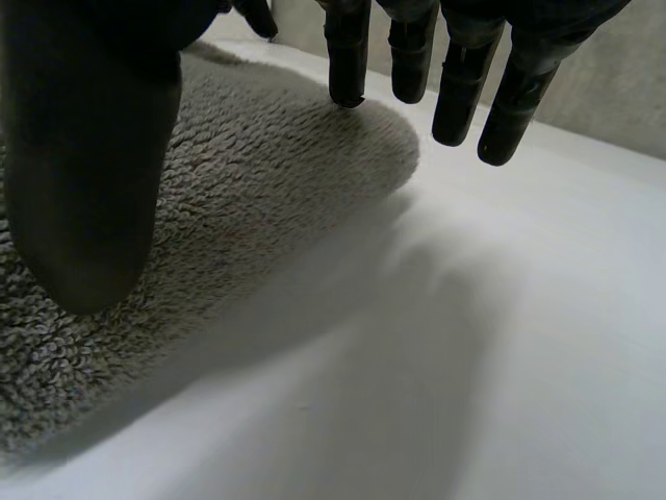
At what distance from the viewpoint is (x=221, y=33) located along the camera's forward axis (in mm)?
743

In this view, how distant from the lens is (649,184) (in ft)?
1.37

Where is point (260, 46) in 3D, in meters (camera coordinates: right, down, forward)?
(-0.130, -0.379, 0.772)

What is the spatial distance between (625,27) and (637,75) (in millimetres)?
58

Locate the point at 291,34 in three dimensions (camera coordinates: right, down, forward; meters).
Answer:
(-0.075, -0.424, 0.817)

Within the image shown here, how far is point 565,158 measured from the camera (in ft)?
1.47

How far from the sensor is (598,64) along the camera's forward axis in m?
0.52

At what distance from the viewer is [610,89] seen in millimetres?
516

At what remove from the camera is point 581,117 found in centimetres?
54.7

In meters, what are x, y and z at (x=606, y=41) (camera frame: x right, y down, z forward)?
(0.344, -0.255, 0.504)

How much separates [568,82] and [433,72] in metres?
0.20

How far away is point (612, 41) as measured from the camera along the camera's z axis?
0.50 metres

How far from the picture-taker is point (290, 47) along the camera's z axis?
81.5 centimetres

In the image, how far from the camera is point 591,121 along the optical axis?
0.54 meters
